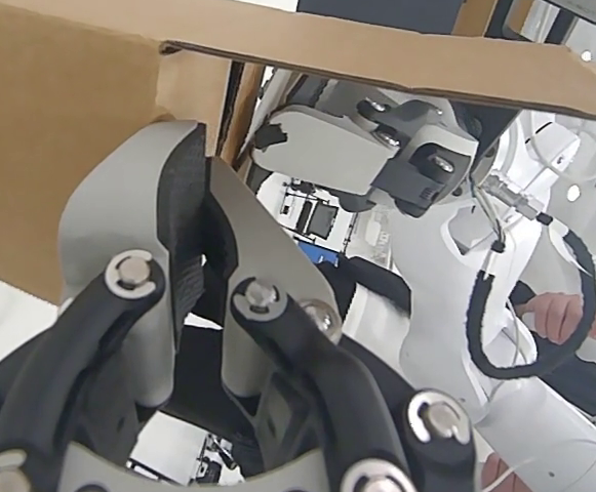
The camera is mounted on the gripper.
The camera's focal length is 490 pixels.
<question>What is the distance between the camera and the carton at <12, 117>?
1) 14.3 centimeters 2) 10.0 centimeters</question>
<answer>2</answer>
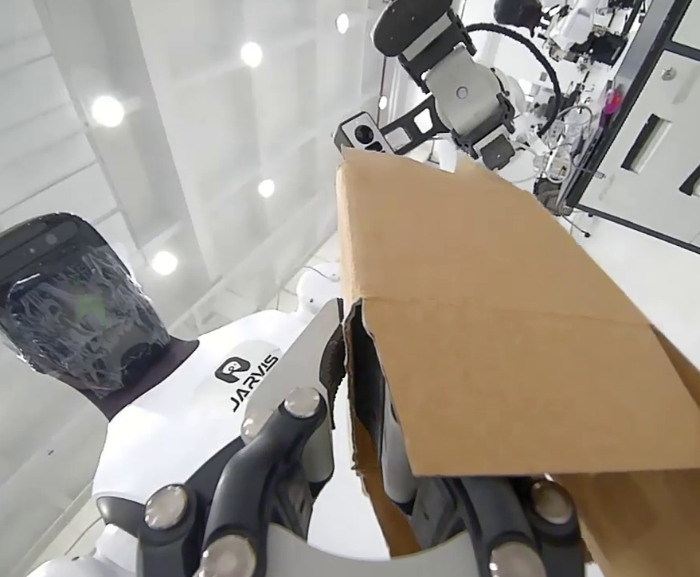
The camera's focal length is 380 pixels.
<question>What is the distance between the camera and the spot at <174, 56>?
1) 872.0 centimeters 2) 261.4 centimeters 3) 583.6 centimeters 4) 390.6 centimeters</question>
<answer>4</answer>
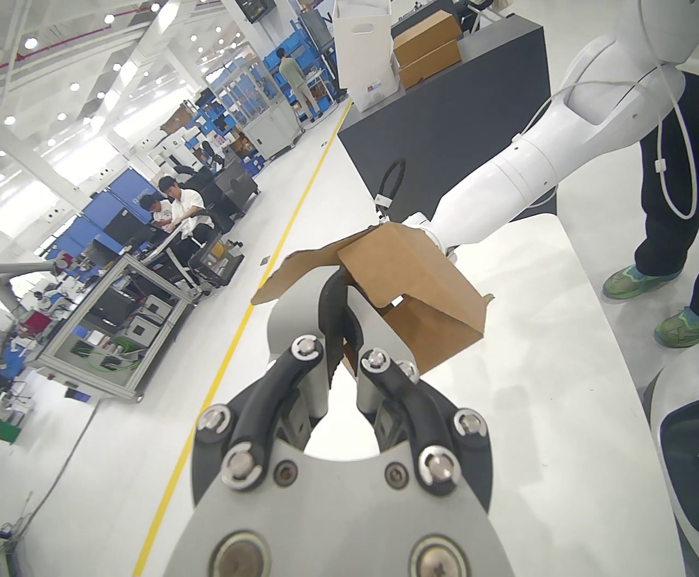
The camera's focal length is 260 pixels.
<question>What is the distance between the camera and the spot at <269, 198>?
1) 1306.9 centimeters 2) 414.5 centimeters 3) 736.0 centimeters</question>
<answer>2</answer>
